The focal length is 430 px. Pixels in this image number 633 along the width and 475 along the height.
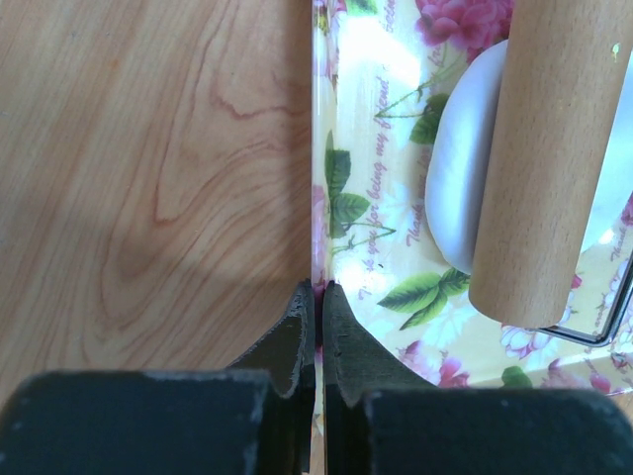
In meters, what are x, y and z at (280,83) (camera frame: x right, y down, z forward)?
(-0.011, -0.047, 0.131)

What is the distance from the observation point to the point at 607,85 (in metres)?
0.110

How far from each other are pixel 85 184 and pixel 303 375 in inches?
3.52

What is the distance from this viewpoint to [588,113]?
111mm

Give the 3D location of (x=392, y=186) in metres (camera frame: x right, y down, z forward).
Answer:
(0.026, -0.018, 0.147)

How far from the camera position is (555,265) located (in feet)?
0.413

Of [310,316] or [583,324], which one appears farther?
[583,324]

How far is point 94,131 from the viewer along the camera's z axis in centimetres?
12.1

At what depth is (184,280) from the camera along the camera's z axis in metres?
0.140

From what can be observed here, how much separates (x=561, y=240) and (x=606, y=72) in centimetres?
4.6

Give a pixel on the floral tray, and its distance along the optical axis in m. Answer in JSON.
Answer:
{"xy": [363, 119], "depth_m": 0.138}

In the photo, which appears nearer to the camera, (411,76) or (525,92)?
(525,92)

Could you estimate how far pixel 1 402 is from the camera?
0.443ft

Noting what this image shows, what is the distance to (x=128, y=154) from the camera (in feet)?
0.409

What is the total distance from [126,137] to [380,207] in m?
0.083

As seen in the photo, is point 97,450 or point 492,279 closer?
point 97,450

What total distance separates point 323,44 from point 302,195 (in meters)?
0.047

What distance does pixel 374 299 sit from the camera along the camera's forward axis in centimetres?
15.8
